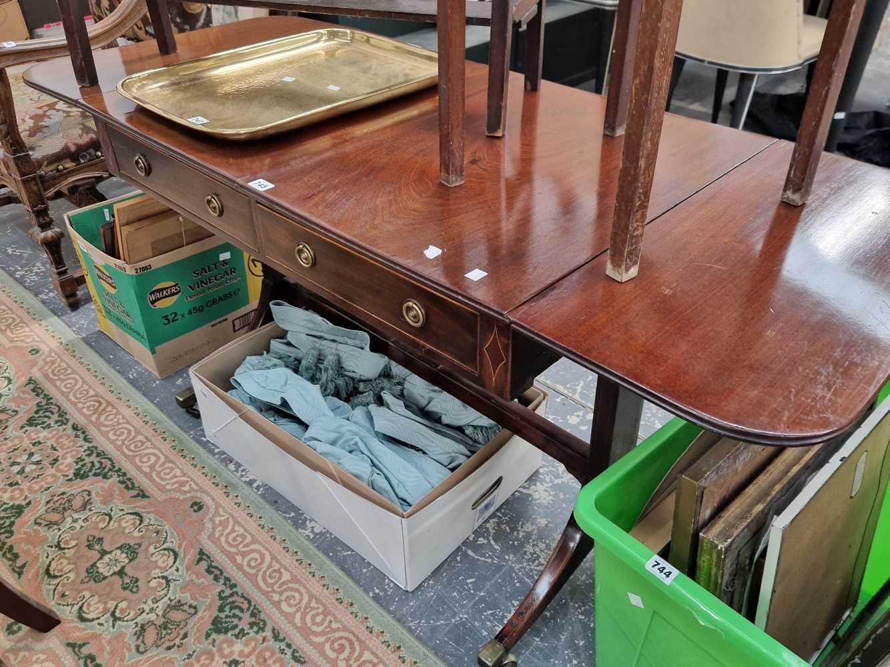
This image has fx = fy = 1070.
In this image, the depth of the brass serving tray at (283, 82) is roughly 186 centimeters.
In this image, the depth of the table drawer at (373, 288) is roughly 148 centimeters.
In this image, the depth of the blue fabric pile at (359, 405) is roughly 202 centimeters.
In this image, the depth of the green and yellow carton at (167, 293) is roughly 219 centimeters.
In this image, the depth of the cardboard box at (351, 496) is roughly 175 centimeters.
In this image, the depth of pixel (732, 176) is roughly 156 centimeters.
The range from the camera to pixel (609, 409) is 158 centimeters.
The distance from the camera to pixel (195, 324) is 228 centimeters.
